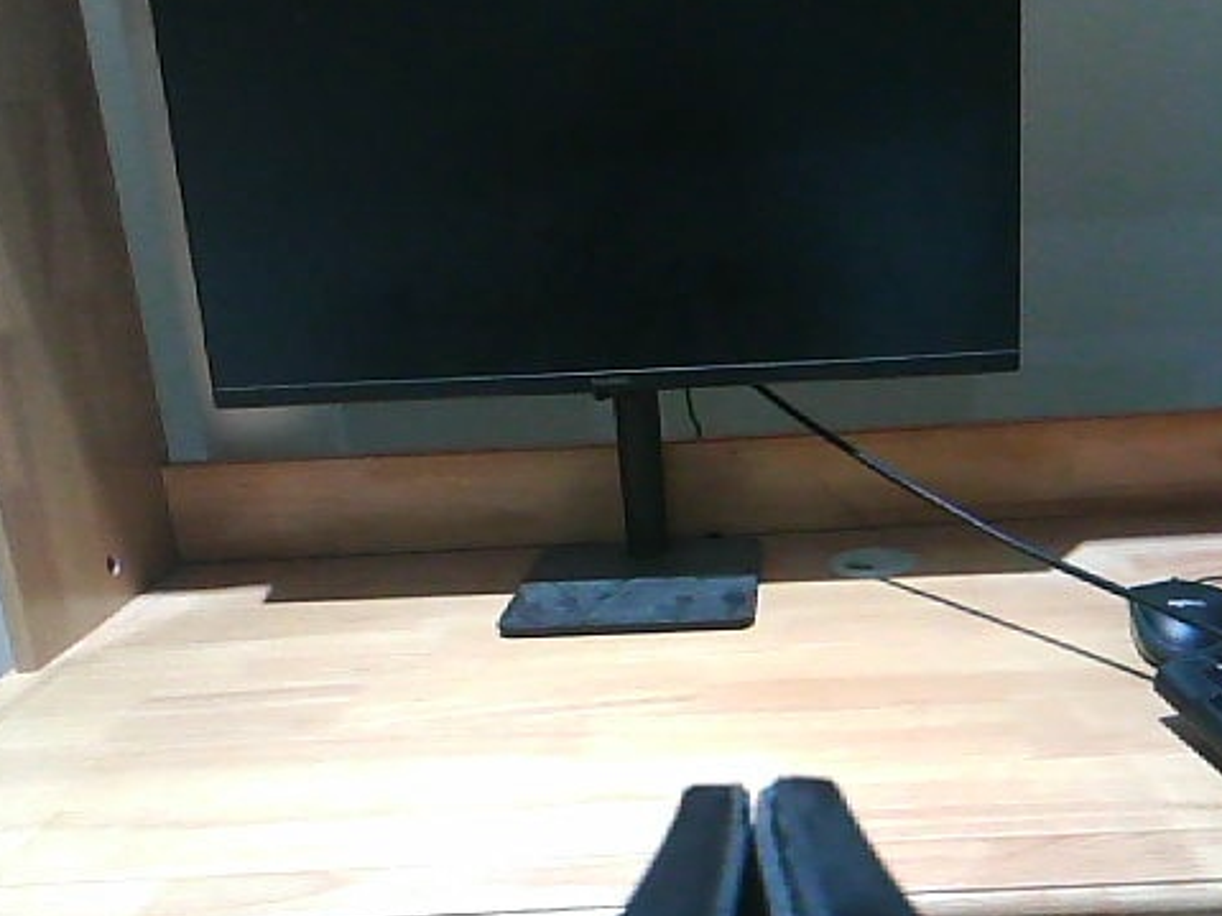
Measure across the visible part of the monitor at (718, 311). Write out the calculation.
Actual size ≈ 52.7 cm
Opposite edges: (200, 311), (1019, 311)
Size in the image = 1019 - 200 = 819 px
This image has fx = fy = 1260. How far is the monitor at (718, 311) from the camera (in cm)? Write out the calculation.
Distance = focal length * actual size / size in the image = 1260 * 52.7 / 819 = 81.1 cm
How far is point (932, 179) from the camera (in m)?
0.80
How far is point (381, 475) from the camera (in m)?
1.02
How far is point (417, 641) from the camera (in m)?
0.84
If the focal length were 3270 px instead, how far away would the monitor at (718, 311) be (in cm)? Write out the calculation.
Distance = focal length * actual size / size in the image = 3270 * 52.7 / 819 = 210.4 cm
